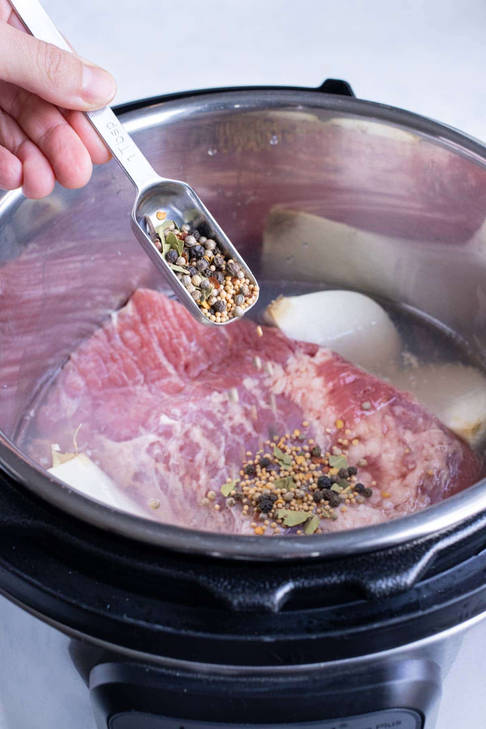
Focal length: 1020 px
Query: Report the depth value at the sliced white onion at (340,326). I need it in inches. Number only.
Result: 20.0
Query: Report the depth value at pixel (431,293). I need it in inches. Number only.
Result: 20.2
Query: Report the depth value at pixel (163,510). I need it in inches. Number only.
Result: 17.1
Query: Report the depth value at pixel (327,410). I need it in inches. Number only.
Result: 18.3
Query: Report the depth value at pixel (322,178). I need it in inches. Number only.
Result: 19.7
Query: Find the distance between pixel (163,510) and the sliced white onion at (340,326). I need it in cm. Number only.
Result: 13.7
